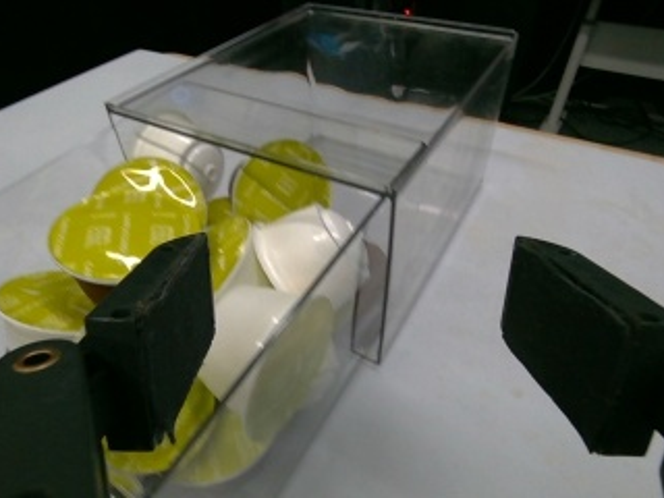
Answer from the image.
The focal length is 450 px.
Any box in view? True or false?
True
